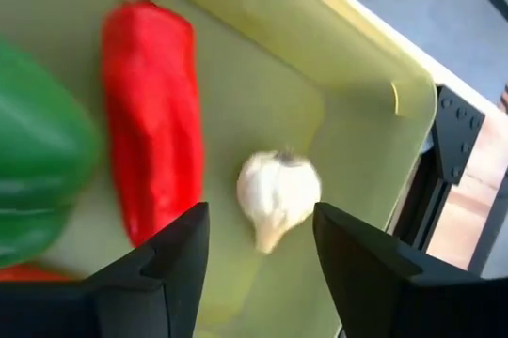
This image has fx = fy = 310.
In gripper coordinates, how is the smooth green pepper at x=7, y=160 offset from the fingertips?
left: 0.072 m; up: 0.029 m; back: 0.020 m
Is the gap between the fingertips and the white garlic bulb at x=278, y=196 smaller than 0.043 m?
no
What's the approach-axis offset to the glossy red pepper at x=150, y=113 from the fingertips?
approx. 0.029 m
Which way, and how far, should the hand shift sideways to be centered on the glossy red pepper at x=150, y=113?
left: 0.047 m
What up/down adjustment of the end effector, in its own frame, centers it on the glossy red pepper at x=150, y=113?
up: 0.032 m
